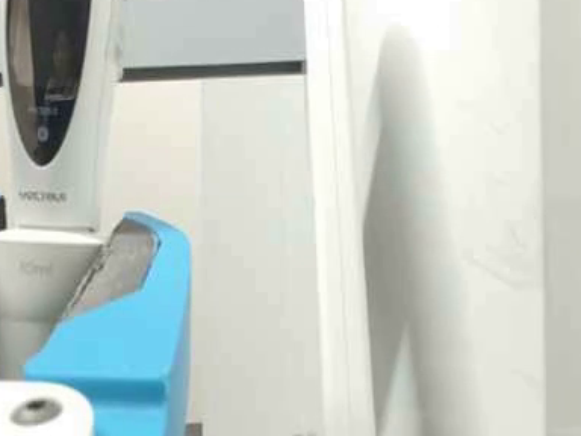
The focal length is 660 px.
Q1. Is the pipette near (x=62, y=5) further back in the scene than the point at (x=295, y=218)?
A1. No.

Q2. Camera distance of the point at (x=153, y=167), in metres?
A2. I'd say 1.131 metres.

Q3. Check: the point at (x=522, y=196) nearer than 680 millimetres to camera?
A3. Yes.

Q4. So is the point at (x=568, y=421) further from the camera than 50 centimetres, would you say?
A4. No.

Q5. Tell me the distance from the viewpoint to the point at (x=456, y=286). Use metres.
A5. Its depth is about 0.313 metres.

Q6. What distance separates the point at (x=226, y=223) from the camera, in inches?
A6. Looks like 20.4 inches.

